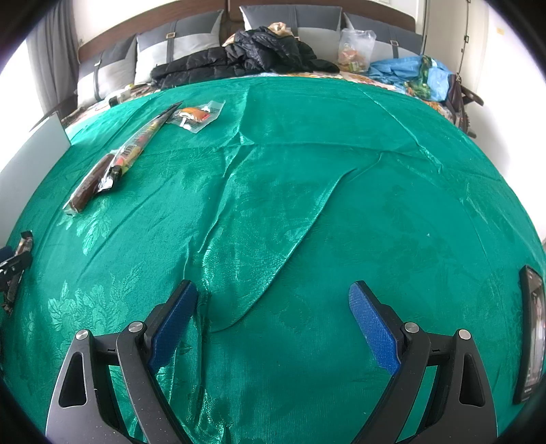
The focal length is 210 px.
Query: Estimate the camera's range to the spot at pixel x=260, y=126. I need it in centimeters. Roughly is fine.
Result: 23 centimeters.
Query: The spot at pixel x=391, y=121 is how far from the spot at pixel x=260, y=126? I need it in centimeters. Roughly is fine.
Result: 21 centimeters.
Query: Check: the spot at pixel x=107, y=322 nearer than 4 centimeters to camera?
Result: No.
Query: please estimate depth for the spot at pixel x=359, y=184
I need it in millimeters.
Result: 163 millimeters.
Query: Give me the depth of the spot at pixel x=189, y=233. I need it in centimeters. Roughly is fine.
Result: 14 centimeters.
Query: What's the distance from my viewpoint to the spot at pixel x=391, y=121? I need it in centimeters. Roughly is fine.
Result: 26 centimeters.
